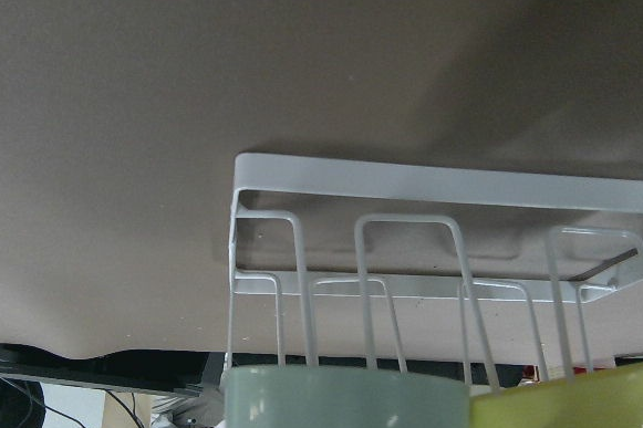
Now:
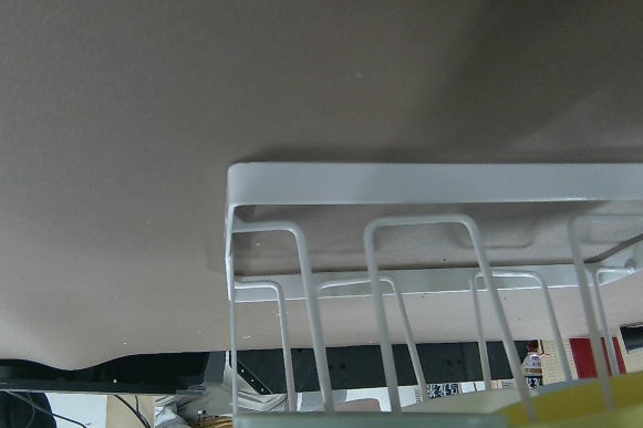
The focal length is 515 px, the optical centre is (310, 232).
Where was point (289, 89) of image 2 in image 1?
[293, 86]
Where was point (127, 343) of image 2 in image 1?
[131, 335]
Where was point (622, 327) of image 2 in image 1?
[617, 358]
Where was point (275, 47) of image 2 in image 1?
[282, 47]
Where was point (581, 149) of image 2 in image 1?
[558, 161]
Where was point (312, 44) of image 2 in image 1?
[314, 47]
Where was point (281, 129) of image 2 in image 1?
[285, 123]
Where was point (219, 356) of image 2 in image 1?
[218, 358]
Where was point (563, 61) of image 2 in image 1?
[534, 75]
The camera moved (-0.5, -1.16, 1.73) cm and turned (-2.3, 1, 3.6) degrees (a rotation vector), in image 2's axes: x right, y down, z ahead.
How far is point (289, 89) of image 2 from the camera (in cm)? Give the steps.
In image 1: (293, 86)
Lens distortion: small
Without the rotation = (293, 86) rotated by (2.3, -1, -3.6) degrees = (274, 65)
Parallax in y = 65 - 89 = -24 px
Pixels from centre = 65 - 232 = -167 px
Depth = (focal length * move down - pixels from centre * move ahead) / parallax = (515 * (-1.16) - (-167) * 1.73) / (-24) = (-597.4 - (-288.91)) / (-24) = -308.49 / (-24) = 12.9 cm
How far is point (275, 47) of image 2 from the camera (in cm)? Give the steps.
In image 1: (282, 47)
Lens distortion: small
Without the rotation = (282, 47) rotated by (2.3, -1, -3.6) degrees = (260, 26)
Parallax in y = 26 - 47 = -21 px
Pixels from centre = 26 - 232 = -206 px
Depth = (focal length * move down - pixels from centre * move ahead) / parallax = (515 * (-1.16) - (-206) * 1.73) / (-21) = (-597.4 - (-356.38)) / (-21) = -241.02 / (-21) = 11.5 cm
